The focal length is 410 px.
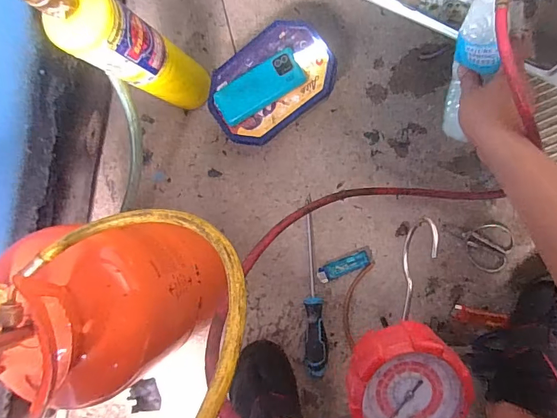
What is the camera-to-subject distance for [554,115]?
0.53 metres

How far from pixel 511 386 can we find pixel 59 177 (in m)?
0.69

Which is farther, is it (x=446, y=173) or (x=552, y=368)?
(x=446, y=173)

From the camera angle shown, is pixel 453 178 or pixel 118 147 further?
pixel 118 147

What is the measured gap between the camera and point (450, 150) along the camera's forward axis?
0.57m

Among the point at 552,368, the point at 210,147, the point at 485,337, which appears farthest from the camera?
the point at 210,147

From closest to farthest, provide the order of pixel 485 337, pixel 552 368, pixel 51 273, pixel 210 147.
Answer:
pixel 51 273
pixel 552 368
pixel 485 337
pixel 210 147

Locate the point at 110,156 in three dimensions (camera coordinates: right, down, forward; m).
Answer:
(-0.274, -0.088, 0.711)

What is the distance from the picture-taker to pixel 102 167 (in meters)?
0.71

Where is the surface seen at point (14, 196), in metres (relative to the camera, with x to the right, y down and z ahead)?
(-0.313, -0.016, 0.530)

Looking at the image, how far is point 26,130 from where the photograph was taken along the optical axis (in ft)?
1.72

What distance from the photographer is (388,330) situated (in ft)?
0.82

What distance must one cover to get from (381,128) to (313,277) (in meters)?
0.25

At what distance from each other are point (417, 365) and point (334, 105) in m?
0.45

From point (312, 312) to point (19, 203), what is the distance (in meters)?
0.41

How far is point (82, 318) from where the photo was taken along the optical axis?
397mm

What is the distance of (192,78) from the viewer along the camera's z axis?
0.62m

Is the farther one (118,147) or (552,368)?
(118,147)

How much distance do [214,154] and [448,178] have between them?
363 mm

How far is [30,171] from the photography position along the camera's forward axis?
1.785 ft

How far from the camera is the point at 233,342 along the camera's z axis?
24.6cm

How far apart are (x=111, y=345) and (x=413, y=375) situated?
0.30 metres

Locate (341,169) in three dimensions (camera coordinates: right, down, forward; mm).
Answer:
(99, -60, 613)
